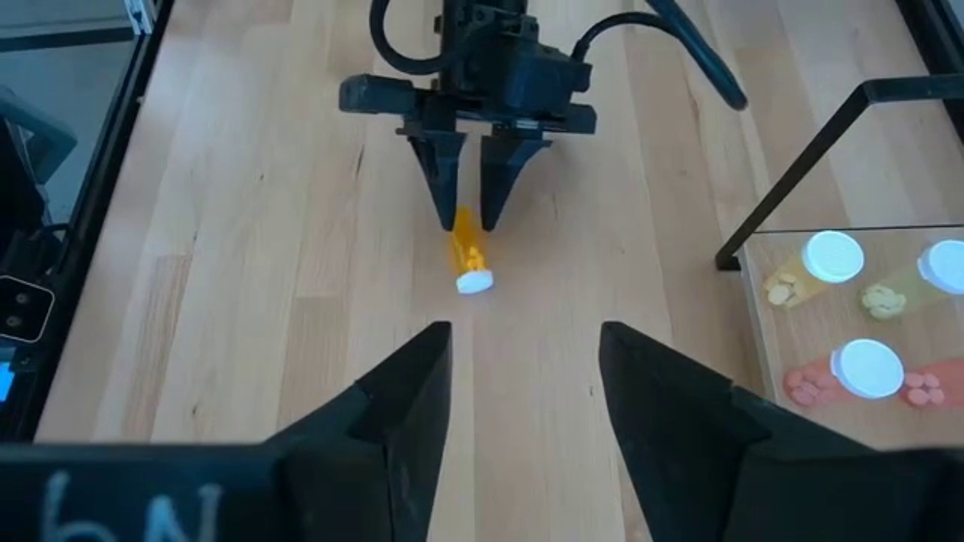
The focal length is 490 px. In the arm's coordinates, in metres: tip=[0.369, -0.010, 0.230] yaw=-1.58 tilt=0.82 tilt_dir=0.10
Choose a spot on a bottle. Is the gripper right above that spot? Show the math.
Bottle: pixel (824, 264)
Spot straight below the gripper: (532, 453)
Error right in the picture: about 0.152 m
Error up in the picture: about 0.079 m
Picture right, in the arm's axes = (cos(yaw), sin(yaw)) = (cos(-1.58), sin(-1.58)) = (-0.009, -1.000)
Picture up, in the arm's axes = (-sin(yaw), cos(yaw)) = (1.000, -0.009)
Move = error right * picture right + error up * picture up = 0.152 * (-0.009, -1.000) + 0.079 * (1.000, -0.009) = (0.078, -0.153) m
Target = tip + move = (0.369, -0.010) + (0.078, -0.153) = (0.447, -0.163) m
Length of the move = sqrt(0.078^2 + (-0.153)^2) = 0.172 m
Lined up (within 0.02 m)? 0.172 >= 0.02, so no
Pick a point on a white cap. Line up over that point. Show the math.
White cap: pixel (865, 362)
Spot straight below the gripper: (532, 453)
Error right in the picture: about 0.156 m
Error up in the picture: about 0.028 m
Picture right, in the arm's axes = (cos(yaw), sin(yaw)) = (cos(-1.58), sin(-1.58)) = (-0.009, -1.000)
Picture up, in the arm's axes = (-sin(yaw), cos(yaw)) = (1.000, -0.009)
Move = error right * picture right + error up * picture up = 0.156 * (-0.009, -1.000) + 0.028 * (1.000, -0.009) = (0.027, -0.156) m
Target = tip + move = (0.369, -0.010) + (0.027, -0.156) = (0.396, -0.166) m
Length of the move = sqrt(0.027^2 + (-0.156)^2) = 0.158 m
Lined up before the move (within 0.02 m)? 0.158 >= 0.02, so no
